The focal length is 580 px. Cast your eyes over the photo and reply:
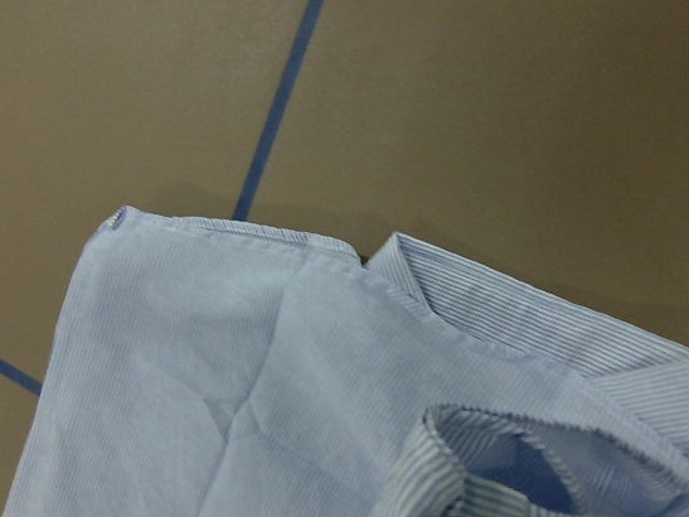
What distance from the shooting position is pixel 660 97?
289mm

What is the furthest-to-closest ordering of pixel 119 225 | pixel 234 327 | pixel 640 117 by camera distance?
pixel 119 225 > pixel 234 327 > pixel 640 117

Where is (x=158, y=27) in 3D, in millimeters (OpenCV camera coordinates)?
(-123, -152, 385)

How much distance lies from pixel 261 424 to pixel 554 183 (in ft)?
0.685

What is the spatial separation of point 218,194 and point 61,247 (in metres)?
0.132

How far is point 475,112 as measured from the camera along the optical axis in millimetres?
318

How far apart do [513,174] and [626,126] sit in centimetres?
6.0

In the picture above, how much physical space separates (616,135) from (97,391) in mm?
346

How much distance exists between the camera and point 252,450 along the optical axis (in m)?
0.332

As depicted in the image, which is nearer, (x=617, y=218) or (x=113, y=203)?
(x=617, y=218)

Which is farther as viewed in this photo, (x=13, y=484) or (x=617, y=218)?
(x=13, y=484)

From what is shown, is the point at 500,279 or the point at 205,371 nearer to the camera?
the point at 500,279

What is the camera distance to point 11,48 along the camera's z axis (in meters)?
0.433

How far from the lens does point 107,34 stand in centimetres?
39.9

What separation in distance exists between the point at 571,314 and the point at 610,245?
43 mm

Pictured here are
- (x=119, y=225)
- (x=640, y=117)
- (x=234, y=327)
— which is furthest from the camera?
(x=119, y=225)

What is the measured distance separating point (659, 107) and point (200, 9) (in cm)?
27.8

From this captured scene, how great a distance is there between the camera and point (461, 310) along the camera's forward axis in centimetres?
30.4

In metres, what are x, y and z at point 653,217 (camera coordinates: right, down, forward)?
(0.155, -0.021, 0.289)

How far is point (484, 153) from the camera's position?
31.6cm

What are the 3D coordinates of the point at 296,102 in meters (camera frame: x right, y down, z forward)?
(-0.029, -0.093, 0.349)

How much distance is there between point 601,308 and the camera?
296mm

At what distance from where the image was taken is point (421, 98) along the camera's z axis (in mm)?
326
